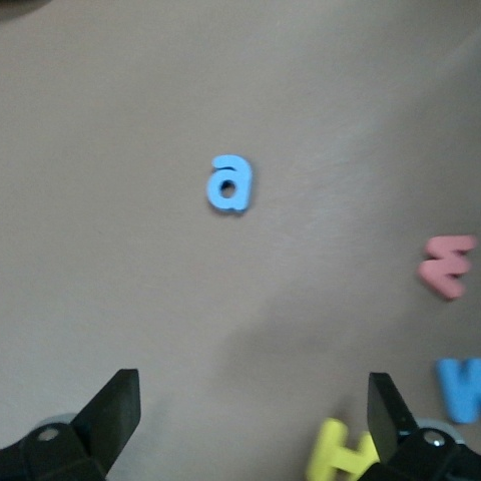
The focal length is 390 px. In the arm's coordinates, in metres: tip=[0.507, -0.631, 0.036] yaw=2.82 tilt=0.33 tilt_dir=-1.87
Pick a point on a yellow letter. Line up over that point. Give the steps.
Yellow letter: at (341, 453)
Going straight down, the gripper lands at: (260, 381)
Gap right in the picture ≈ 0.040 m
Gap up in the picture ≈ -0.034 m
Picture right, in the arm's axes = (cos(yaw), sin(yaw)) = (cos(2.82), sin(2.82)) = (-0.949, 0.316)
Picture up, in the arm's axes = (-sin(yaw), cos(yaw)) = (-0.316, -0.949)
Move = gap right × picture right + gap up × picture up = 0.040 × (-0.949, 0.316) + (-0.034) × (-0.316, -0.949) = (-0.027, 0.045) m
New position = tip + move = (0.507, -0.631) + (-0.027, 0.045) = (0.480, -0.586) m
Length of the move = √((-0.027)² + 0.045²) = 0.052 m
Lined up already (within 0.02 m)? 0.052 ≥ 0.02, so no
